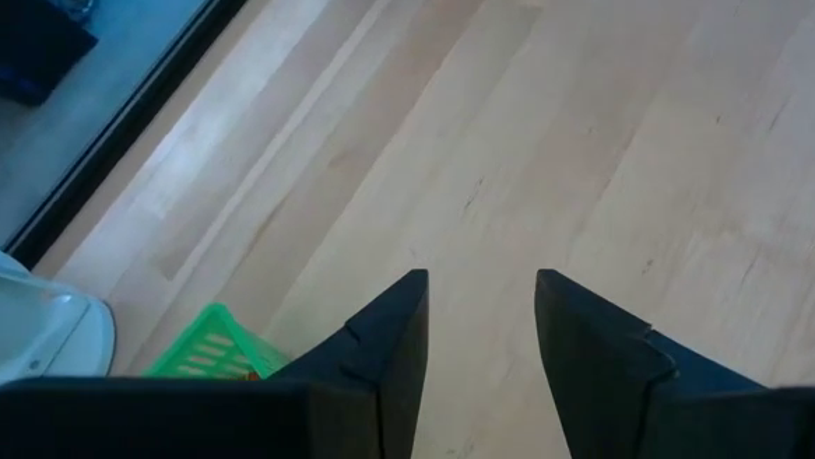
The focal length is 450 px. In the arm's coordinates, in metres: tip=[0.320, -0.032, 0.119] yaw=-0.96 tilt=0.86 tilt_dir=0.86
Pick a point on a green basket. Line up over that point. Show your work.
Green basket: at (218, 351)
Where the gripper would land: (535, 367)
Error right in the picture ≈ -0.160 m
Error up in the picture ≈ 0.009 m
Picture right, in the arm's axes = (cos(yaw), sin(yaw)) = (cos(-0.96), sin(-0.96)) = (0.574, -0.819)
Picture up, in the arm's axes = (-sin(yaw), cos(yaw)) = (0.819, 0.574)
Move = error right × picture right + error up × picture up = -0.160 × (0.574, -0.819) + 0.009 × (0.819, 0.574) = (-0.084, 0.136) m
Target = tip + move = (0.320, -0.032) + (-0.084, 0.136) = (0.236, 0.104) m
Distance to move = √((-0.084)² + 0.136²) = 0.160 m
Already lined up (within 0.02 m)? 0.160 ≥ 0.02, so no
